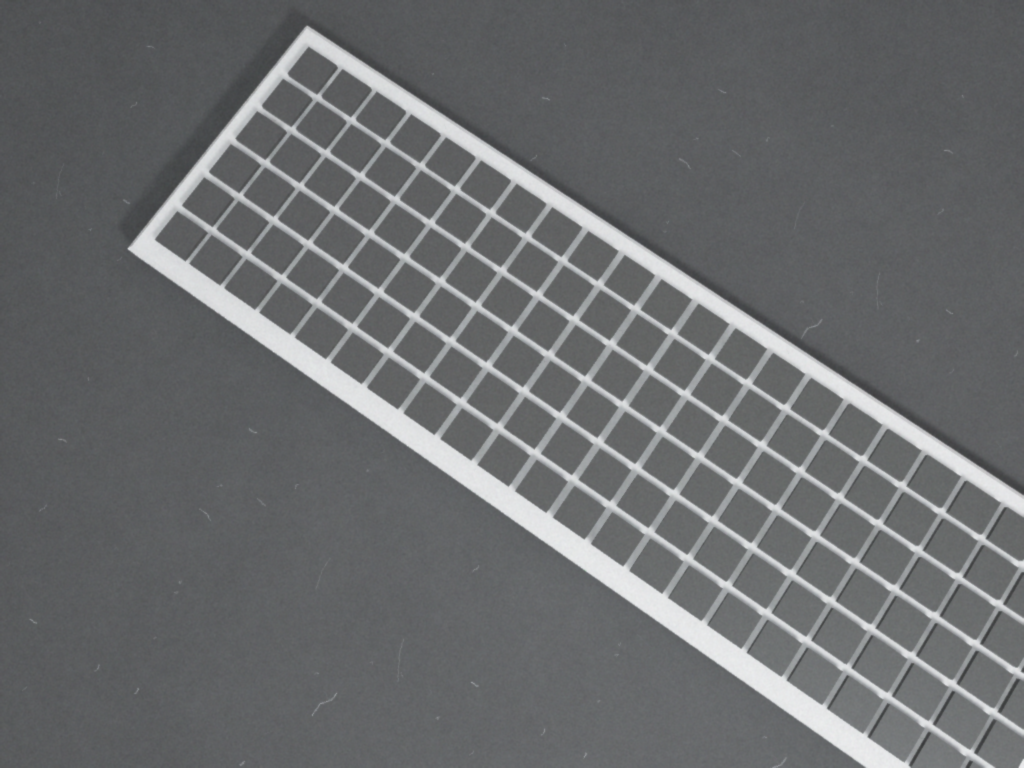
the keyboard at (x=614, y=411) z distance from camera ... 0.396 m
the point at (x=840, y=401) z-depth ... 0.397 m
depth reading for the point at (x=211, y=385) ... 0.414 m
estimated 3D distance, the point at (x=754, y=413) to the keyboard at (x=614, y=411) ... 0.059 m
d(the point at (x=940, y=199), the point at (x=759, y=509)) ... 0.171 m
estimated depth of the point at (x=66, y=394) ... 0.413 m
